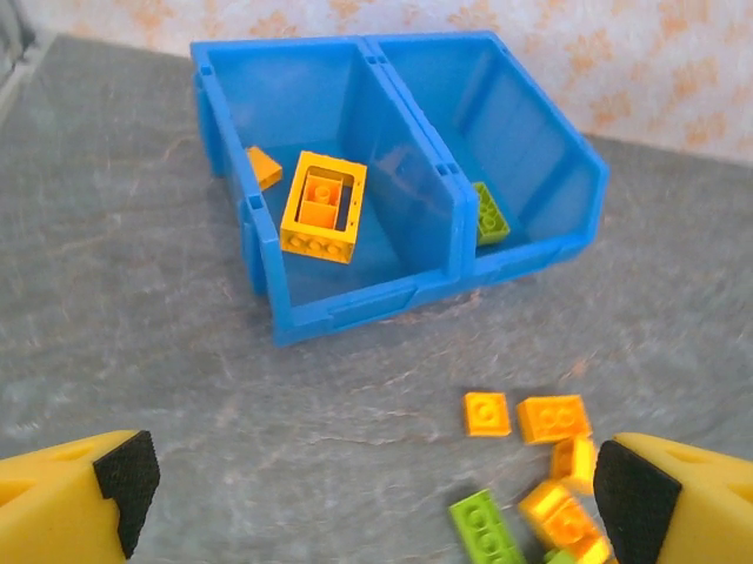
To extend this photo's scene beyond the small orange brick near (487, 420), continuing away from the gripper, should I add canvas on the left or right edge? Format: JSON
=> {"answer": "right"}
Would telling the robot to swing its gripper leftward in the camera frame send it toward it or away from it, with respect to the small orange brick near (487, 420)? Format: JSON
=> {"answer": "away from it"}
